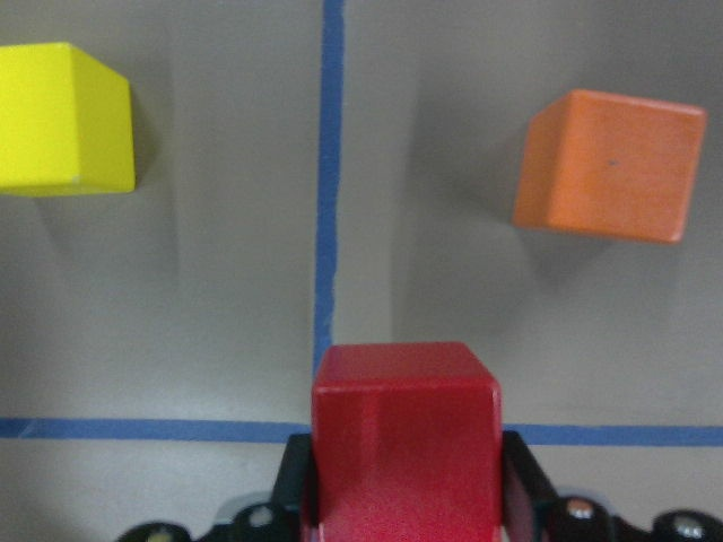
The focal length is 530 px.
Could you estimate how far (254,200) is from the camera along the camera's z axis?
0.773 ft

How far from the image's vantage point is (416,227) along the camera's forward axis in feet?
0.775

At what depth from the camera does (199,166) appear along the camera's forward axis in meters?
0.234

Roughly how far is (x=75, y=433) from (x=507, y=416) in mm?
202

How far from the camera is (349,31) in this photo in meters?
0.229

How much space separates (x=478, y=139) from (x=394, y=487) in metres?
0.154

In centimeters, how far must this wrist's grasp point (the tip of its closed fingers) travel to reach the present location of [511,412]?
10.0

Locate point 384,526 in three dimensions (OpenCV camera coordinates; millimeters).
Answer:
(6, 70, 143)

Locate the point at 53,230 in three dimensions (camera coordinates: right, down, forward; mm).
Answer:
(-140, -18, 237)

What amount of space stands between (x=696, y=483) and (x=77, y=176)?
11.68 inches

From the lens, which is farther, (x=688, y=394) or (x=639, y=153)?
(x=688, y=394)

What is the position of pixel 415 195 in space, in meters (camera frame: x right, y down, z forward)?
(0.023, -0.034, 0.235)

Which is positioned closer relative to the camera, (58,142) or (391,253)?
(58,142)

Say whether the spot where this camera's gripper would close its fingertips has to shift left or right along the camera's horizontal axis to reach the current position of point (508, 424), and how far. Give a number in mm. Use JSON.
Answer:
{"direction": "right", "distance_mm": 55}

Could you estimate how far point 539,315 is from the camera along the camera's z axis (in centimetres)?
23.9

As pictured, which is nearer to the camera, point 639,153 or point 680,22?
point 639,153

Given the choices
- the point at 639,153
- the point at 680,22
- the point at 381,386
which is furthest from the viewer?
the point at 680,22

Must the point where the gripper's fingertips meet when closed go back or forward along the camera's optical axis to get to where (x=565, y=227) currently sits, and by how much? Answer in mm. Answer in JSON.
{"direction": "forward", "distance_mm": 29}

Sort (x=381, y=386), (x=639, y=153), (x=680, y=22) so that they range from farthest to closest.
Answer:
(x=680, y=22), (x=639, y=153), (x=381, y=386)

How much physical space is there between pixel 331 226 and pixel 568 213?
0.329 feet

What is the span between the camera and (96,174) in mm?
199

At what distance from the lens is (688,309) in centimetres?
23.8

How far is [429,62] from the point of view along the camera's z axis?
0.230m

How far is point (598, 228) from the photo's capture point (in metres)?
0.188

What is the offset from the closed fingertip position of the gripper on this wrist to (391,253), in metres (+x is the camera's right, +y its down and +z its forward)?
(0.001, -0.066, 0.077)

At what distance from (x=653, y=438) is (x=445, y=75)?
192 millimetres

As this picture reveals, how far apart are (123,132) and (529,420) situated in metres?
0.220
